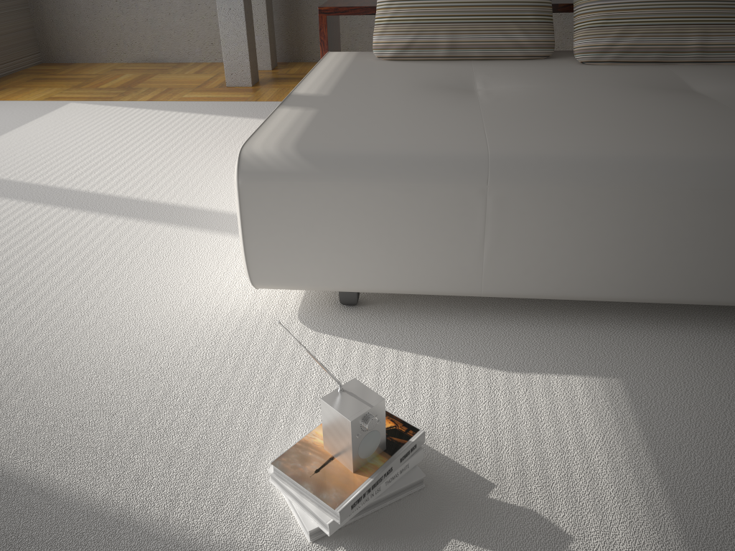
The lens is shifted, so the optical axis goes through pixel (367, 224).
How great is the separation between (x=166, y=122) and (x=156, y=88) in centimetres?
100

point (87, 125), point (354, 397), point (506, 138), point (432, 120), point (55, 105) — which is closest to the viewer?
point (354, 397)

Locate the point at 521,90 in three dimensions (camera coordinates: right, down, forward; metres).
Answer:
(0.55, -0.48, 2.26)

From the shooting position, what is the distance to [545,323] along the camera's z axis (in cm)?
185

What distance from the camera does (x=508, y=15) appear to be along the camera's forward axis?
269 cm

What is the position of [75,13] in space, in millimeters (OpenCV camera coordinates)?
(-2577, -1869, 5604)

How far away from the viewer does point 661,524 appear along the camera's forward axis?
122 centimetres

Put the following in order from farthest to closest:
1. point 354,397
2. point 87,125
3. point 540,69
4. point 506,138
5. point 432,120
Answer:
point 87,125
point 540,69
point 432,120
point 506,138
point 354,397

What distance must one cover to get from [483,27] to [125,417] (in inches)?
80.5

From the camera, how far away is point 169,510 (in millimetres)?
1280

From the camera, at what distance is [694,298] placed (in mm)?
1717

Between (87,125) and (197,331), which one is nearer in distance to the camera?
(197,331)

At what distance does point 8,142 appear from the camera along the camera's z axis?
11.8 feet

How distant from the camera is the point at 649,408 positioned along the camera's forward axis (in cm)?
151

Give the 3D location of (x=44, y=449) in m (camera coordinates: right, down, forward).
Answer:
(-0.73, 0.51, 1.44)

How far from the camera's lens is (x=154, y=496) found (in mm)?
1313

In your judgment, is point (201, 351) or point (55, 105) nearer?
point (201, 351)

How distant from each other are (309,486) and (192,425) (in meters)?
0.42

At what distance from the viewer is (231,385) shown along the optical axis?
1628 mm

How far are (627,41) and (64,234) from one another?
236cm

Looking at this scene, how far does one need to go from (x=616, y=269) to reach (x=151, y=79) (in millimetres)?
4325

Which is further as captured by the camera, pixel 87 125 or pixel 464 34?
pixel 87 125

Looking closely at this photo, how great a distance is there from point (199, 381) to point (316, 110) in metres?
0.93
